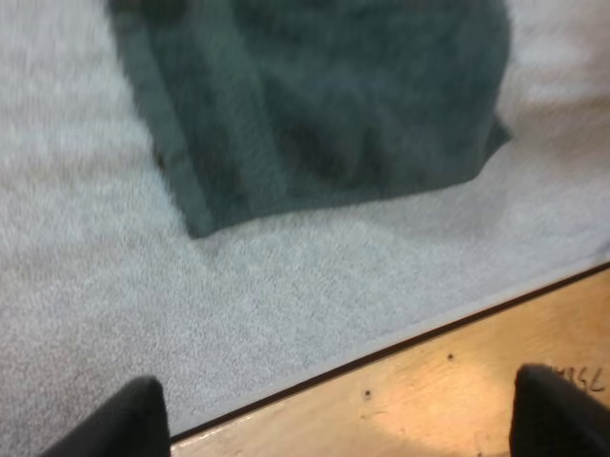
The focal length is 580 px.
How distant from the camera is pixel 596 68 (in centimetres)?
48.8

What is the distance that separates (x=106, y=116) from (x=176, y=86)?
0.04m

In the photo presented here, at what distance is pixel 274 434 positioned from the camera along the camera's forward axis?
1.059ft

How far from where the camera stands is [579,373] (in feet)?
1.41

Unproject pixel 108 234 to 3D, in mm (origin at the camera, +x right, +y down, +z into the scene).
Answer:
(-109, -2, 305)

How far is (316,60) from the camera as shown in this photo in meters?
0.37

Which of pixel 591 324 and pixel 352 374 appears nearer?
pixel 352 374

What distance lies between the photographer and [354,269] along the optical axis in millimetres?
362

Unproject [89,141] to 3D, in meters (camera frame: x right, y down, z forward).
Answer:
(-0.120, -0.051, 0.306)

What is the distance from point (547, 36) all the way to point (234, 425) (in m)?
0.38

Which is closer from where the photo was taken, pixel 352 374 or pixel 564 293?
pixel 352 374

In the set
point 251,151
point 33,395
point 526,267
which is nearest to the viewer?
point 33,395

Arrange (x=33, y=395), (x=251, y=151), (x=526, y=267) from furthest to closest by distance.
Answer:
(x=526, y=267), (x=251, y=151), (x=33, y=395)

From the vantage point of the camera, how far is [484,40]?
0.43 m

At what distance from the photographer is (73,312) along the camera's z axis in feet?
0.97

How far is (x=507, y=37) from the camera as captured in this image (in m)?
0.45

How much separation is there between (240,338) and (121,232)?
8.7cm

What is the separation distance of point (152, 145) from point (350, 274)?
14.0 centimetres

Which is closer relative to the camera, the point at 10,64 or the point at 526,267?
the point at 10,64

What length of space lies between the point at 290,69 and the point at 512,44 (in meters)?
0.19

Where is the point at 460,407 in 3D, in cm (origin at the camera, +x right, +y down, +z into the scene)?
(9.3, 11.0, 38.0)

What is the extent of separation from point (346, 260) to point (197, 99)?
130 millimetres

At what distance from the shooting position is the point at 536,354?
414mm
